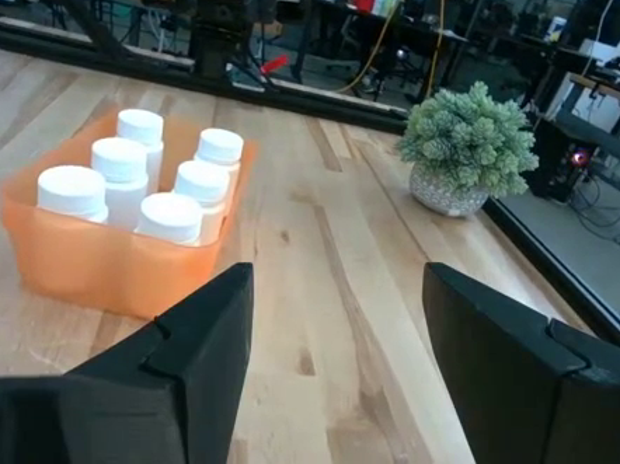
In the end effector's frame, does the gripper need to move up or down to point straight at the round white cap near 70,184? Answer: down
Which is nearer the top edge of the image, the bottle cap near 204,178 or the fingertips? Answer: the bottle cap near 204,178
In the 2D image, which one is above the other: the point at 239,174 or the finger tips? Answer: the point at 239,174
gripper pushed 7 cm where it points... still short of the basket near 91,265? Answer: yes
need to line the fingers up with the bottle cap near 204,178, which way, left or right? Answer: left
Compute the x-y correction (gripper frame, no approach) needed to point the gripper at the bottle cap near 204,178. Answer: 8.0 cm to the left / 3.2 cm down
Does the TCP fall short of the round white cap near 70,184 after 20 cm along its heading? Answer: no
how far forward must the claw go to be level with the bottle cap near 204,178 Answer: about 20.1 cm
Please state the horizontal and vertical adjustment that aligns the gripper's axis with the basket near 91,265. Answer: 13.2 cm to the left / 6.3 cm down
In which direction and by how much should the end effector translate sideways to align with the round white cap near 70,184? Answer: 15.0 cm to the left
